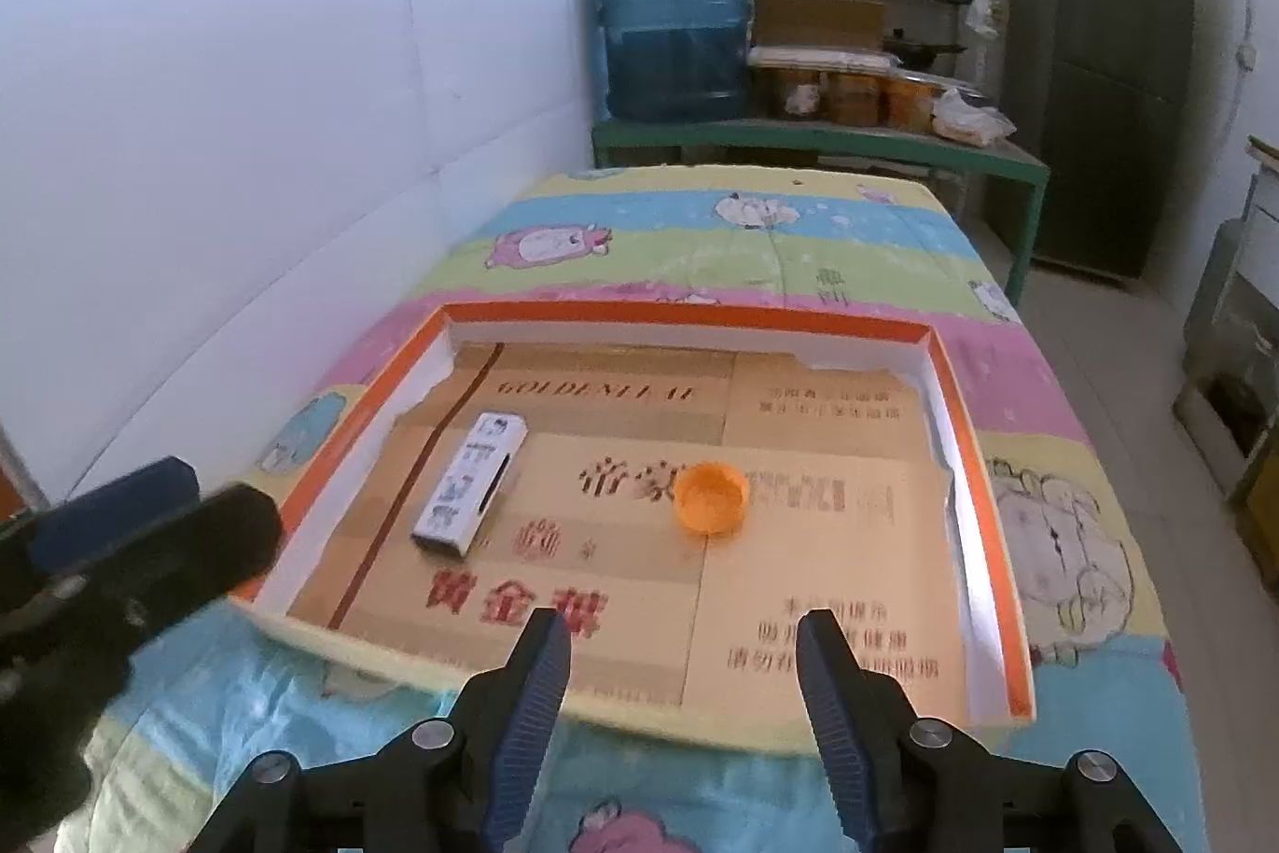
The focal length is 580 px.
* **less depth (the shallow orange-rimmed tray vs the orange cap):** The orange cap.
* **the orange cap width, estimated:** 3.2 centimeters.
* **the white Hello Kitty box distance from lens:** 24.3 centimeters.
